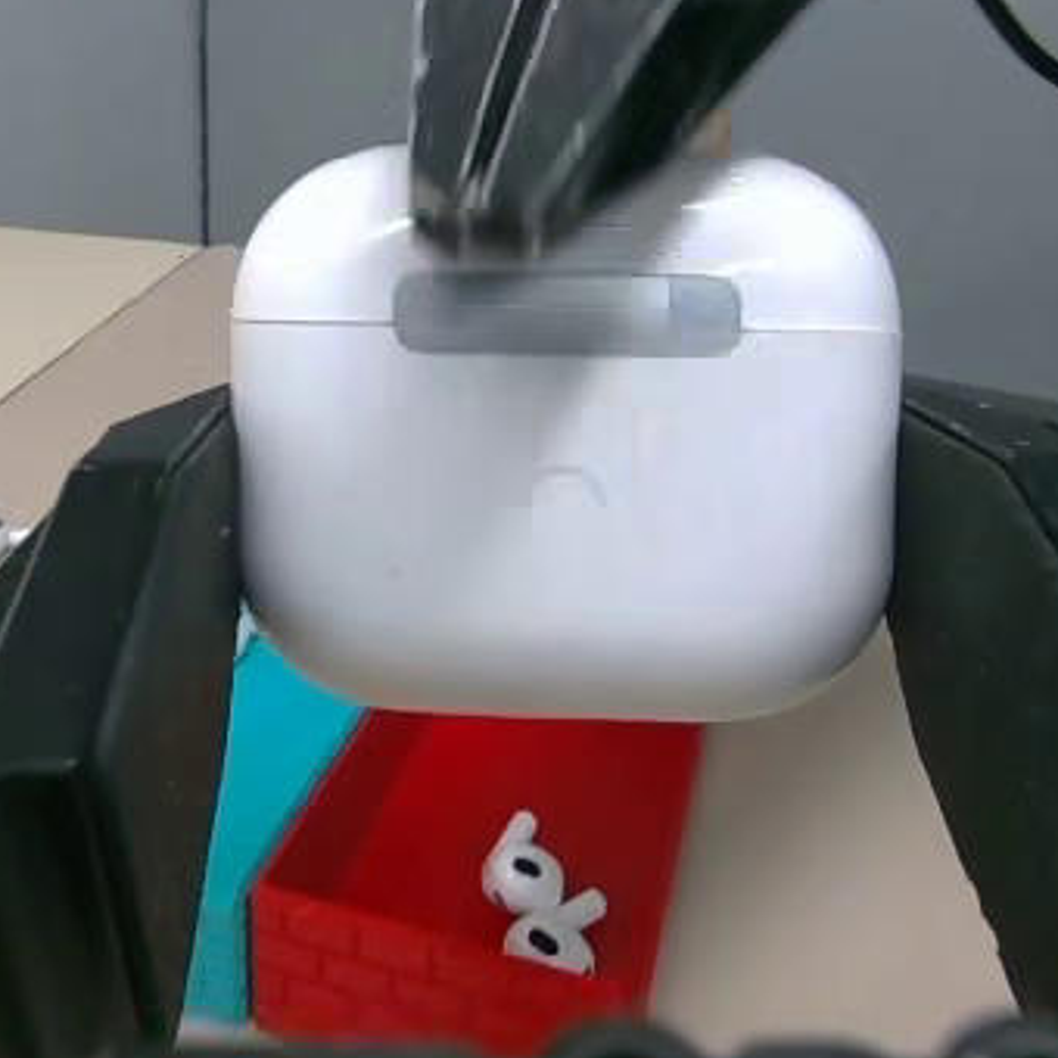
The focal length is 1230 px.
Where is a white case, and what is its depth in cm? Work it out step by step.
Location: (580, 480)
Edge pixels: (237, 423), (893, 445)
Apparent span = √((893 - 237)² + (445 - 423)²) = 656 px
Physical span ≈ 4.8 cm
Depth = focal length · physical span / apparent span = 1230 · 4.8 / 656 = 9.0 cm
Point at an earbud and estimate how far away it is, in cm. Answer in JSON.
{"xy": [518, 872], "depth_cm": 26.8}
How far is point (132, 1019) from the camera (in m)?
0.068
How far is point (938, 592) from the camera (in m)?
0.085
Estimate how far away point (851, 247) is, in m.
0.086
